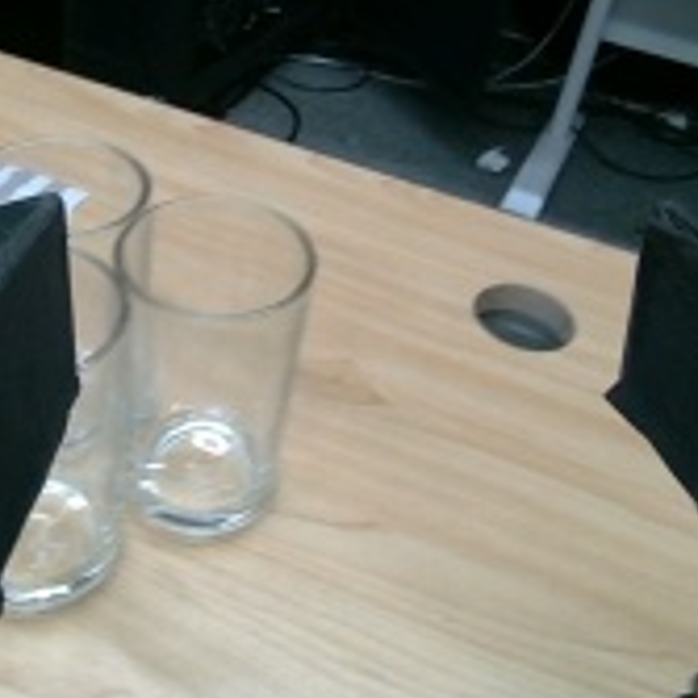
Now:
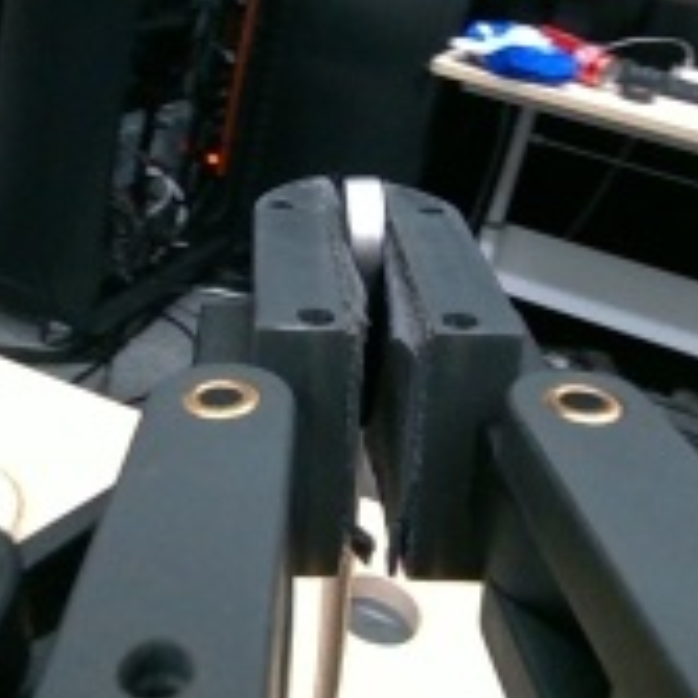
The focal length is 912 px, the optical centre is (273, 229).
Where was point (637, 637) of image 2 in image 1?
on the gripper
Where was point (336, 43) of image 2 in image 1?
out of view
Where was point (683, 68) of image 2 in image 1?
out of view
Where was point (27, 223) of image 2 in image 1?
out of view
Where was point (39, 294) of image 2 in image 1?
[132, 64]
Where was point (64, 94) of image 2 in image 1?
out of view
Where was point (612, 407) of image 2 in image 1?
on the gripper
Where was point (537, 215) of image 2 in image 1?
out of view
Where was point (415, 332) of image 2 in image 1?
on the gripper
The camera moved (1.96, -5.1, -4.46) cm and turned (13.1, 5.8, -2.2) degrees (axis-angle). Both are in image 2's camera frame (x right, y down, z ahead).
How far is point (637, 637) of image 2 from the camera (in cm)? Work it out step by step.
In image 1: it moves with the camera, so can't triangulate
Depth ≈ 5.2 cm
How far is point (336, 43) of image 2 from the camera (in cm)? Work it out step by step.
In image 1: out of view, so can't triangulate
Depth ≈ 185.0 cm
